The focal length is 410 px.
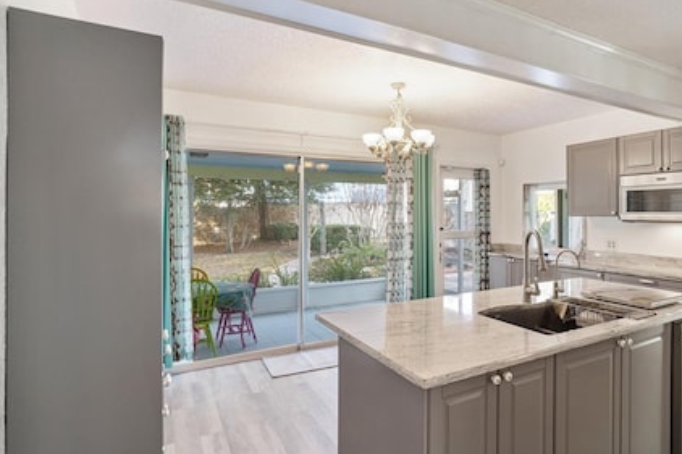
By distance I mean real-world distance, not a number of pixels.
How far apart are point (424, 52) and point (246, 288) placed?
3415 millimetres

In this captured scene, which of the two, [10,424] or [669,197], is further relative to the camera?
[669,197]

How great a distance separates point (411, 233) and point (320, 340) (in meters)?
1.66

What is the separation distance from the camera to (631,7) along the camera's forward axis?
6.91ft

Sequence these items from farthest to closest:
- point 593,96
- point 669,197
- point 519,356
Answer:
1. point 669,197
2. point 593,96
3. point 519,356

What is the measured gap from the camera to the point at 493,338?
1.72 meters

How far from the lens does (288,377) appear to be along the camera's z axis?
13.0 ft

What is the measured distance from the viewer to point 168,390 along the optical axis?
371cm

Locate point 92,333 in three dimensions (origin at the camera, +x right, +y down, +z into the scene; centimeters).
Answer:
(-73, 32, 134)

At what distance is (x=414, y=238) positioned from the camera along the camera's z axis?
16.8 feet

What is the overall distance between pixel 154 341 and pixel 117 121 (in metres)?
0.70

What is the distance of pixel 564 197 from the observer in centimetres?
494

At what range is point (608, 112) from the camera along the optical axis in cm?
424

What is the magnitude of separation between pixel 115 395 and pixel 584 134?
502 centimetres

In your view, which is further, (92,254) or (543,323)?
(543,323)

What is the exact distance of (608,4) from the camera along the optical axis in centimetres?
209

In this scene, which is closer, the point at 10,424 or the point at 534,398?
the point at 10,424

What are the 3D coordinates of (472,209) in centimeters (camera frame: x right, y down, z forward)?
(191, -25, 572)

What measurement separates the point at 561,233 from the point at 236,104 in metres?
4.10

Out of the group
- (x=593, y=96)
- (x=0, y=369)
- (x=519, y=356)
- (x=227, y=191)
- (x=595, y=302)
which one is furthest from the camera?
(x=227, y=191)

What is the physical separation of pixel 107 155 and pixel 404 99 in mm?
3182

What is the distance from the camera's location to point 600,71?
259 cm

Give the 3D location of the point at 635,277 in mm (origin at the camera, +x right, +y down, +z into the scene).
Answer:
(2641, 448, 3410)
